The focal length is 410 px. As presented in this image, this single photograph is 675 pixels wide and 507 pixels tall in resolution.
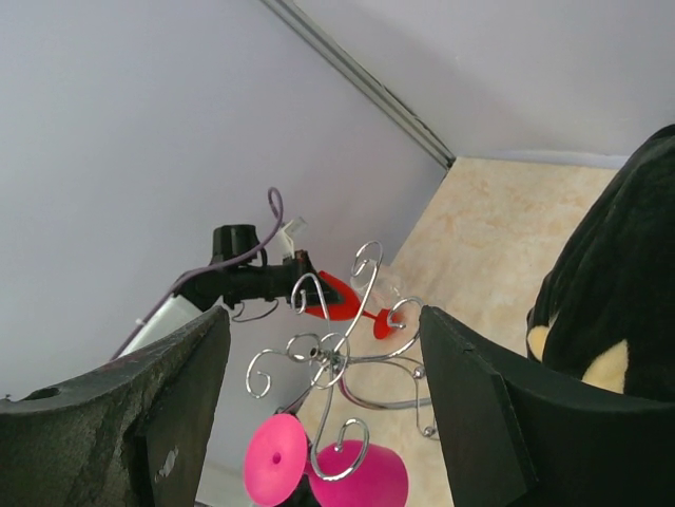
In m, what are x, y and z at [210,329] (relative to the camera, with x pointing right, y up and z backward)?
(-0.038, -0.021, -0.123)

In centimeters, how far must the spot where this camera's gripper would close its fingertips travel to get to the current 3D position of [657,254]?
33.2

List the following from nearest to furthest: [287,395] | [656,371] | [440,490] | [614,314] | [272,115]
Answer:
[656,371], [614,314], [440,490], [272,115], [287,395]

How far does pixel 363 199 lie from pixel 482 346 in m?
0.855

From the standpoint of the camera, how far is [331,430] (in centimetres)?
83.2

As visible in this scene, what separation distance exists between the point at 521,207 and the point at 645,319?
42.8cm

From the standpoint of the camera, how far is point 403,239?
101.2 cm

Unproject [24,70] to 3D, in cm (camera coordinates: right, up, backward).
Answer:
(-49.6, 29.5, -64.8)

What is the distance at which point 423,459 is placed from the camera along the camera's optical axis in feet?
2.101

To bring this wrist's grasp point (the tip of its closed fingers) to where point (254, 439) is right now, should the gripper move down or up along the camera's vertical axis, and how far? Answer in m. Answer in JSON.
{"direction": "down", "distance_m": 0.150}

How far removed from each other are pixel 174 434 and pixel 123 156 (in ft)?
2.490

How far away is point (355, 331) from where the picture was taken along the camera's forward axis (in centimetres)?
92.7

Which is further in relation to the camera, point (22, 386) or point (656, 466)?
point (22, 386)

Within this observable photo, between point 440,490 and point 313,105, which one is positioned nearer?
point 440,490

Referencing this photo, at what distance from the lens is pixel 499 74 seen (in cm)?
62.7

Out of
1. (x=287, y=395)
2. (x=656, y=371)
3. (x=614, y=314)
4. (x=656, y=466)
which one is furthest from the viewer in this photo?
(x=287, y=395)

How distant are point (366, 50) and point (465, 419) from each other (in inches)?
31.89

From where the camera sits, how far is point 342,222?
936 mm

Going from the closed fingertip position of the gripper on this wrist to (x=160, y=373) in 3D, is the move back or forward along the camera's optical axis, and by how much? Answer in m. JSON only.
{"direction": "back", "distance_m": 0.061}

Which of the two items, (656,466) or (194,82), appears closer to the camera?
(656,466)

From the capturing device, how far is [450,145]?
0.952 m

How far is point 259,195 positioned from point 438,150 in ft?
1.408

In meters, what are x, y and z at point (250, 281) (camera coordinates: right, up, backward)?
(-0.141, -0.040, -0.673)

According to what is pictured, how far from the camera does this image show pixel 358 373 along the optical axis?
33.70 inches

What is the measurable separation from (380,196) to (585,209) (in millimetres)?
437

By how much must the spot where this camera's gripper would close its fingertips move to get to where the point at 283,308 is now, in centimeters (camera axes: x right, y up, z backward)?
(-11.9, -9.7, -78.7)

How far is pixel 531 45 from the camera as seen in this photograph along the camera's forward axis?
0.536 metres
